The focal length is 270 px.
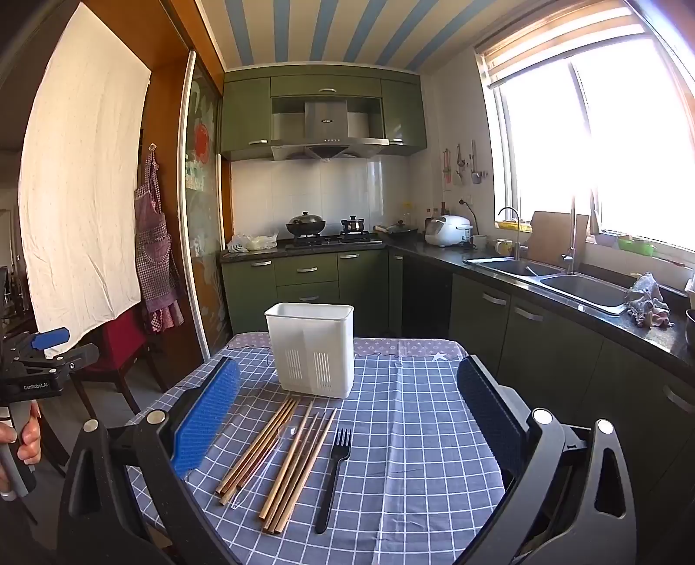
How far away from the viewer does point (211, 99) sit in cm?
146.5

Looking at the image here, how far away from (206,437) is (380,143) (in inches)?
86.09

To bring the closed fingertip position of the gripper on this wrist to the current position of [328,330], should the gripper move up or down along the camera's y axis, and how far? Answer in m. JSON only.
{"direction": "down", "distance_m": 0.030}

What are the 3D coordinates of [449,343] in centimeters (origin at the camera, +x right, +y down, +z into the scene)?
(25.4, 14.0, 61.0)

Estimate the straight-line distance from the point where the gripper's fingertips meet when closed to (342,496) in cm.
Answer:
24.5

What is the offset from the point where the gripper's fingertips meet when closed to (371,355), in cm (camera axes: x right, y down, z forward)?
(5.7, 11.8, 45.9)

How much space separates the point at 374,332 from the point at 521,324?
1522 mm

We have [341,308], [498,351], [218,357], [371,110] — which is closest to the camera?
[341,308]

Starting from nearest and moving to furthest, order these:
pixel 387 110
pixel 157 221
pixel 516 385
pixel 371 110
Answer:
pixel 516 385, pixel 157 221, pixel 387 110, pixel 371 110

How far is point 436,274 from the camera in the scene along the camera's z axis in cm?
133.5

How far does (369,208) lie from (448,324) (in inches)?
60.70

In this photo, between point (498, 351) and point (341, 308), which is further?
point (498, 351)

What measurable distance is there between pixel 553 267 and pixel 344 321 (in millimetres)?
1184

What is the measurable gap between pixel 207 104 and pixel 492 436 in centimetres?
217.3

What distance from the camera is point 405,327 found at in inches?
72.40

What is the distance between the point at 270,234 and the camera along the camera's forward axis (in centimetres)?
232.8

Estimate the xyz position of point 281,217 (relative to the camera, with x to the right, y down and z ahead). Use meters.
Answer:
(-0.579, -0.622, 2.324)

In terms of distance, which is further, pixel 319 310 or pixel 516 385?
pixel 516 385

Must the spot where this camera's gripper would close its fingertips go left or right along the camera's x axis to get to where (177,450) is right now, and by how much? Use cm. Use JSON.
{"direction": "left", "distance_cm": 5.3}

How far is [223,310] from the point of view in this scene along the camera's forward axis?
6.091ft

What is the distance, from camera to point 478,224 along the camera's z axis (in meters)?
1.682

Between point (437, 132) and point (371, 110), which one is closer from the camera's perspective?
point (437, 132)

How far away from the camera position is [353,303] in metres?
2.094

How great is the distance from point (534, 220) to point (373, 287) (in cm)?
128.0

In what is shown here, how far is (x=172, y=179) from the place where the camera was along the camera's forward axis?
3.729ft

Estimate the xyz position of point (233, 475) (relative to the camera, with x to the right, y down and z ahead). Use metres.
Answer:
(-0.148, 0.250, 0.267)

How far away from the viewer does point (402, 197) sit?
8.172ft
